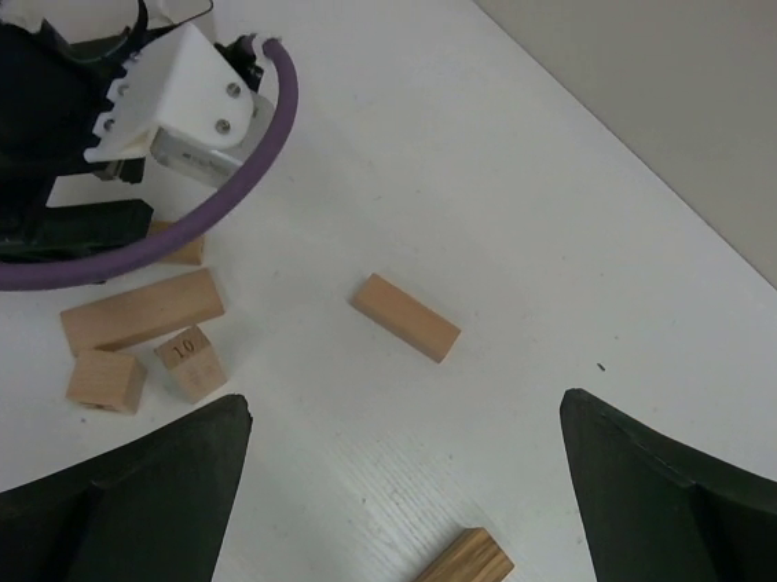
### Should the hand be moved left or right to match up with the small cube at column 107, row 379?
Left

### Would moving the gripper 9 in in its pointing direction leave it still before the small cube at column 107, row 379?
No

